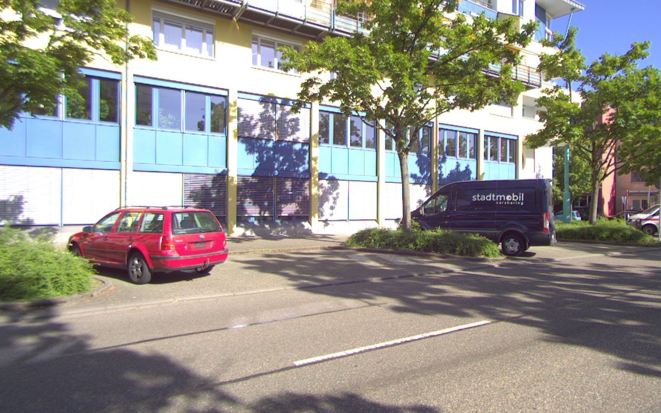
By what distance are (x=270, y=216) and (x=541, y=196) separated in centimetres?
1232

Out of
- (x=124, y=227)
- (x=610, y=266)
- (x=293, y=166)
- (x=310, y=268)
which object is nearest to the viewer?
(x=124, y=227)

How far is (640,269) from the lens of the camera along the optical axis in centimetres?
989

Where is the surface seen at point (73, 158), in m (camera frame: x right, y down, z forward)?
(-9.10, -1.65, 14.20)

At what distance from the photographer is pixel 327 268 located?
9.45m

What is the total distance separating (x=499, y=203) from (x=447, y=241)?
2291 mm

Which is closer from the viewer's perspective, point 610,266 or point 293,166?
point 610,266

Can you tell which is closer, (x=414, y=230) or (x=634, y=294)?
(x=634, y=294)

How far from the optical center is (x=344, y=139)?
2014cm

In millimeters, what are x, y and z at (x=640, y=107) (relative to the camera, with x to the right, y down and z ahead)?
(12445, -3818, 15558)

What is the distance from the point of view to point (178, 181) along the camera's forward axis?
16.0 meters

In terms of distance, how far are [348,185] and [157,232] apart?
13365 mm

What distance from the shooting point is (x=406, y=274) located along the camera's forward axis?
9183mm

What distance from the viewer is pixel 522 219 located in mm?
12635

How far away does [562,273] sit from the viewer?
29.8ft

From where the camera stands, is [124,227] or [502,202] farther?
[502,202]

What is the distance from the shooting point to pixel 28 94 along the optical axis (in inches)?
305

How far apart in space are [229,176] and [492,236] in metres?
10.7

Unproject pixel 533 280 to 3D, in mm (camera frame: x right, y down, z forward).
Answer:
(4309, 1517, 8290)

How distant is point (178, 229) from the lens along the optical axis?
7.96 meters

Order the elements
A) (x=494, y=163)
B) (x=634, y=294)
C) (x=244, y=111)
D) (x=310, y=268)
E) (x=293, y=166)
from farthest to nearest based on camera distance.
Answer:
(x=494, y=163) > (x=293, y=166) > (x=244, y=111) > (x=310, y=268) > (x=634, y=294)

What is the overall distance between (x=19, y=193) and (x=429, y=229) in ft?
45.2

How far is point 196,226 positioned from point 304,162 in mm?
11183
